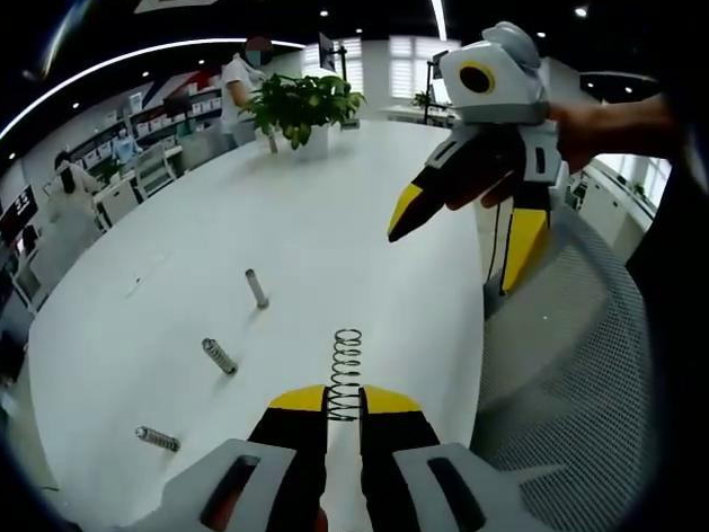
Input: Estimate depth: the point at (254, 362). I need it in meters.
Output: 0.227
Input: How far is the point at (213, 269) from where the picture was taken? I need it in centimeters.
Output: 34.2
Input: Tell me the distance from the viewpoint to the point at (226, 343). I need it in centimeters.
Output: 24.3
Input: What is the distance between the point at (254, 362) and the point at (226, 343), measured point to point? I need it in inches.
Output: 1.9
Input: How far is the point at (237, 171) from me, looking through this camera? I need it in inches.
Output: 29.4
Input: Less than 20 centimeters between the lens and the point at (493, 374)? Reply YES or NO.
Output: NO
